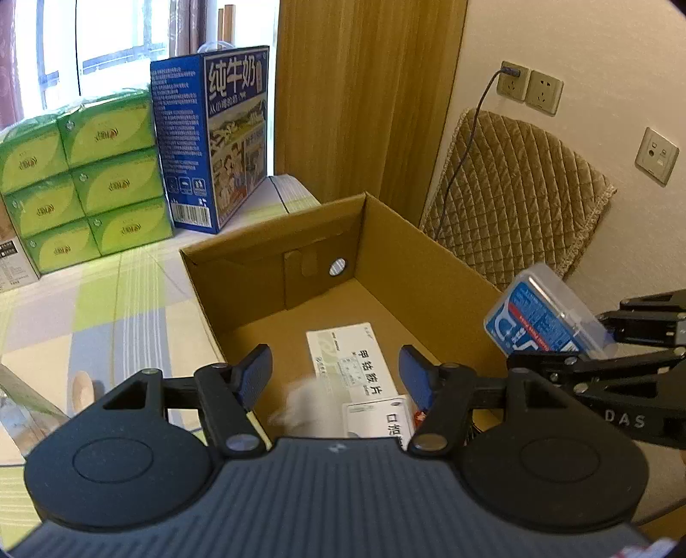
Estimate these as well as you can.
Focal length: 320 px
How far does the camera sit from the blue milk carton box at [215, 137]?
Measured from the camera, the blue milk carton box at [215, 137] is 0.404 m away.
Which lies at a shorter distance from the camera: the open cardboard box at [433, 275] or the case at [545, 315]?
Of the open cardboard box at [433, 275] and the case at [545, 315], the lower depth value goes to the case.
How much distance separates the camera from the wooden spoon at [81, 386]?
Relative to the camera, the wooden spoon at [81, 386] sits at a depth of 0.252 m.
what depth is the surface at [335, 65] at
The depth of the surface at [335, 65] is 0.553 m.
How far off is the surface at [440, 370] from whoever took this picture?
From where the picture was taken, the surface at [440, 370] is about 0.101 m away.
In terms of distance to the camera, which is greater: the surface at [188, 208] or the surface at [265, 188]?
Between the surface at [188, 208] and the surface at [265, 188], the more distant from the lens is the surface at [265, 188].
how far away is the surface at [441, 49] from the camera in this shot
Seen from the camera, the surface at [441, 49] lies at a depth of 0.639 m.
